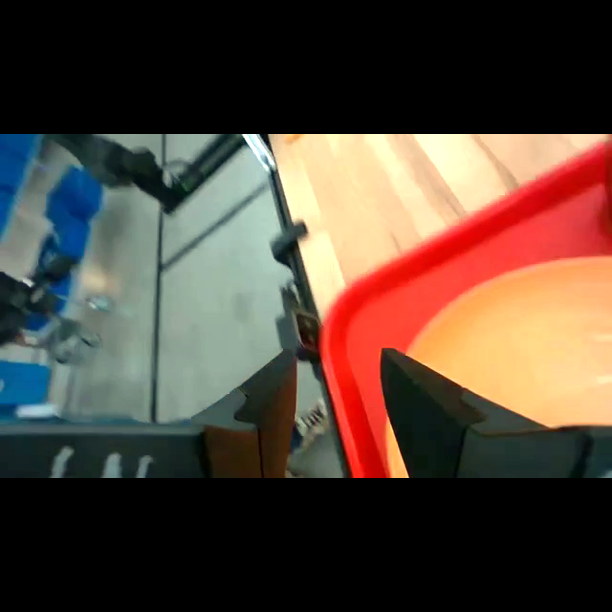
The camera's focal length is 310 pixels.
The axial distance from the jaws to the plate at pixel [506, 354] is 11.6 centimeters.
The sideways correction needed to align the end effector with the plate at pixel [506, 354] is 14.3 centimeters right.
